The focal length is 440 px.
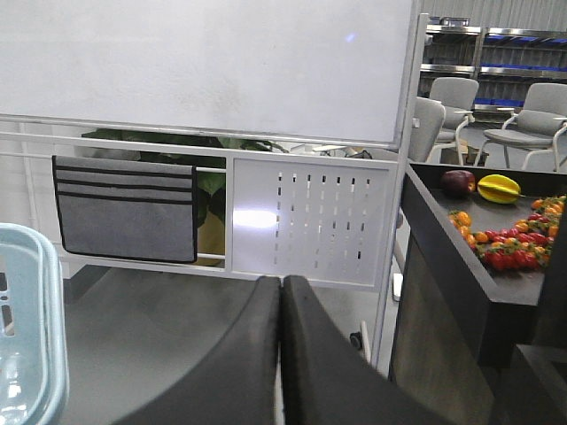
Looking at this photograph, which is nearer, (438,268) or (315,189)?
(438,268)

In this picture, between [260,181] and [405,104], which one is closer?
[405,104]

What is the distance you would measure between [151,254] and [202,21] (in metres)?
0.638

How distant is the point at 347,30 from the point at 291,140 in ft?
0.952

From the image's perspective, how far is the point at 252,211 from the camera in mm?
1179

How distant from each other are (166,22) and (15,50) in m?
0.409

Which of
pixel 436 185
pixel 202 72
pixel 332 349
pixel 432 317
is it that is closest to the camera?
pixel 332 349

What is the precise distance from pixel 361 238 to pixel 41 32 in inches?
38.43

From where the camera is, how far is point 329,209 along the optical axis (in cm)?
115.4

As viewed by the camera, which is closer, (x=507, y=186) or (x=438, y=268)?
(x=438, y=268)

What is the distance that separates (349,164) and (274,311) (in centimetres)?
103.5

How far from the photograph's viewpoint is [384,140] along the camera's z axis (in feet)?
3.553

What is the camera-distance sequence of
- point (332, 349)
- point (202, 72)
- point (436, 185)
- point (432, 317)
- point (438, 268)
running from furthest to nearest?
point (436, 185) > point (202, 72) > point (432, 317) > point (438, 268) > point (332, 349)

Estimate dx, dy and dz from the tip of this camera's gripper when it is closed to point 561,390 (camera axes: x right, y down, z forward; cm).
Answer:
(26.8, 15.3, 29.9)

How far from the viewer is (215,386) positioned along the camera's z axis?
0.217 ft

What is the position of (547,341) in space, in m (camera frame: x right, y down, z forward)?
(0.308, 0.165, 0.511)

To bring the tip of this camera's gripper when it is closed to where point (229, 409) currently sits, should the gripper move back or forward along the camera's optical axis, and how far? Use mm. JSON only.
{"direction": "back", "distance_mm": 61}

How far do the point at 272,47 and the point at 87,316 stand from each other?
1244 mm

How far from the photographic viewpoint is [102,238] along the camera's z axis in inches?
49.04

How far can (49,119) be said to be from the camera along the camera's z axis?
117.7cm

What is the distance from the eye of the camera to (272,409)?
5.7 centimetres

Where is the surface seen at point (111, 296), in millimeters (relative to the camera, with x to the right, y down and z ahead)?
(-694, 398, 1805)

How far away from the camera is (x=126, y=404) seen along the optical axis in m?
1.326

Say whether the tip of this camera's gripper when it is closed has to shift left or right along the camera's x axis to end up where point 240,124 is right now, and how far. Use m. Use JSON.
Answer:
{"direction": "left", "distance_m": 0.104}

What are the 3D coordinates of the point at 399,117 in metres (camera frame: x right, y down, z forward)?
(0.285, -0.198, 1.061)

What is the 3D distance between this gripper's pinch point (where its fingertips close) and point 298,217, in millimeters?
1053

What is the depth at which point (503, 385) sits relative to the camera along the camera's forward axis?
51.5 cm
